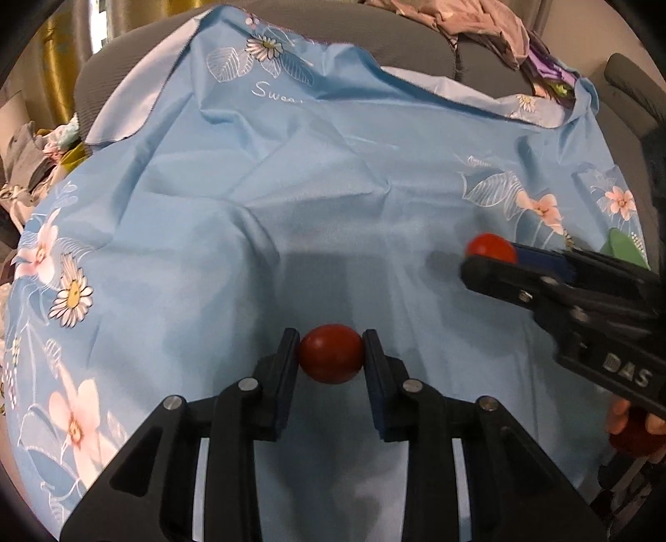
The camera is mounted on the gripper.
What's the depth of the light blue flowered cloth located at <333, 187> in this frame? (Use can't see it if it's out of view.)
17.8 cm
Point to a red tomato. (Use can't see it if it's out of view.)
<331, 354>
What is the true 3D distance from the spot at <522, 204> to the spot at <212, 162>?
32.4 cm
